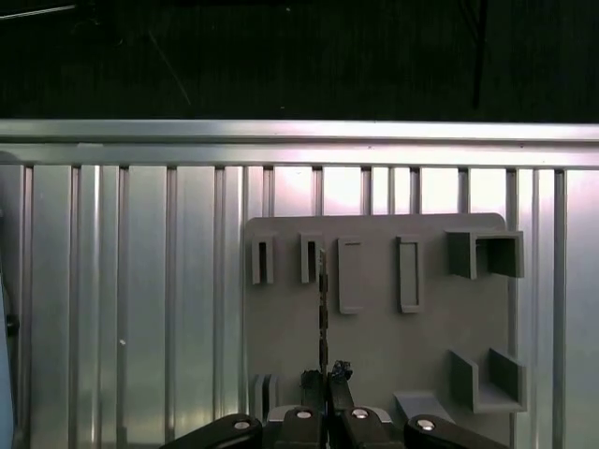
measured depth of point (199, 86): 1.106 m
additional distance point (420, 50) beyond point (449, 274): 0.822 m
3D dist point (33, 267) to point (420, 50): 1.157 m
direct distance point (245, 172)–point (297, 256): 0.080 m
